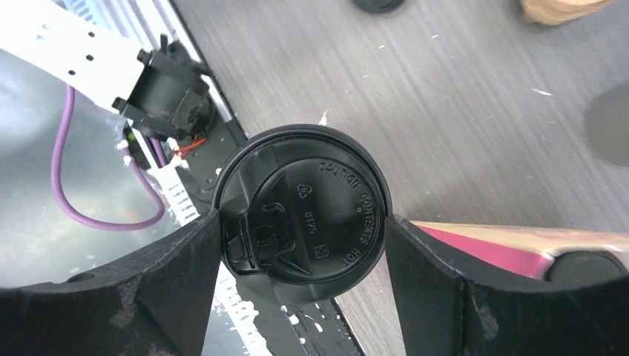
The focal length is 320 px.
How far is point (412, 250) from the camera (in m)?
0.11
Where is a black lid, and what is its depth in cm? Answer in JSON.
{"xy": [302, 200], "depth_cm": 14.3}
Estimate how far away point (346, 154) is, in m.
0.14
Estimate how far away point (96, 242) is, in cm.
43.4
